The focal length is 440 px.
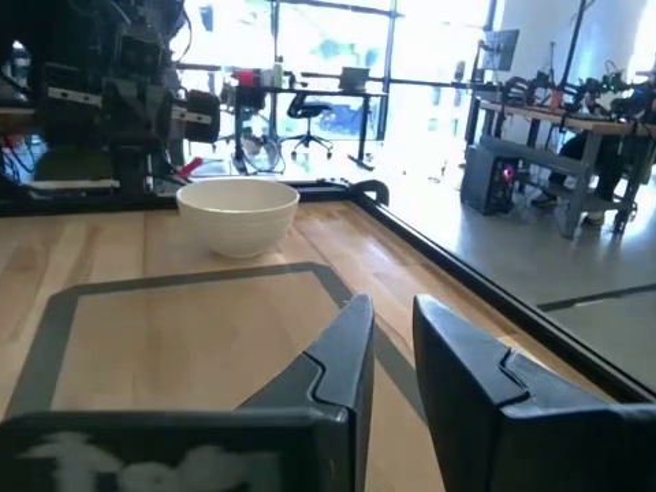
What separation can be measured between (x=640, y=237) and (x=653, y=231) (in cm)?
28.3

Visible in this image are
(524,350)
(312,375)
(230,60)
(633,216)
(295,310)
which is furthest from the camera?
(230,60)

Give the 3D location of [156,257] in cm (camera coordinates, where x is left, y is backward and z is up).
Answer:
(20.7, -55.2, -1.4)

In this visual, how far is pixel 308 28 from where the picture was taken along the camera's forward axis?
425.4 cm

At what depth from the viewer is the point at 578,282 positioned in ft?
7.91

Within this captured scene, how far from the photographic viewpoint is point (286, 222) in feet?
1.82

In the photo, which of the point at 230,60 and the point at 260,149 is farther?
the point at 230,60

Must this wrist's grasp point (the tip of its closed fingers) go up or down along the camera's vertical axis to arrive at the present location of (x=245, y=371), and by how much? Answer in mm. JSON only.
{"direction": "down", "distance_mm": 84}

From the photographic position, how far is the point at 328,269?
55.1cm

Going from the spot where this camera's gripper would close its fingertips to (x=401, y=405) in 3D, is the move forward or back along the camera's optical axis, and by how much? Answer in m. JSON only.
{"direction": "forward", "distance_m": 0.227}

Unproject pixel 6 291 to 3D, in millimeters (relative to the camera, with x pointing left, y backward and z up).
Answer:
(319, -460, -45)

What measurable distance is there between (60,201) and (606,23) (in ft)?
14.18

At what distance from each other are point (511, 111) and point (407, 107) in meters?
1.45

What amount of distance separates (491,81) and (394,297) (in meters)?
4.11

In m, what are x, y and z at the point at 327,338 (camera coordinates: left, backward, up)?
(0.000, -0.080, -0.017)

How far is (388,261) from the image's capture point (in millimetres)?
583

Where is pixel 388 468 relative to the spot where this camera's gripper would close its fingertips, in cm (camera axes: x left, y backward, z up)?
(-2.1, -17.5, -12.5)

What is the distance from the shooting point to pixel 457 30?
4.28m

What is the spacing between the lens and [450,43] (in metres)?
4.31

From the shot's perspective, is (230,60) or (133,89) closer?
(133,89)

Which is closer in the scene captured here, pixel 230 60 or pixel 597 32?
pixel 597 32

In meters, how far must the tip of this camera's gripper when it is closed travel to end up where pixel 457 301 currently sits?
0.41

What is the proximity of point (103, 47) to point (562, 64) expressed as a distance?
157.80 inches

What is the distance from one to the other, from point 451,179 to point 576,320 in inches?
95.06

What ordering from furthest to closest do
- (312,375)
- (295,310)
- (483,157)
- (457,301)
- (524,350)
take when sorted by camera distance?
(483,157) > (457,301) > (295,310) > (524,350) > (312,375)

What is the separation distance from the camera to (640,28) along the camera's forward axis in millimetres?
3565

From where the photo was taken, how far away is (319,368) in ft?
0.23
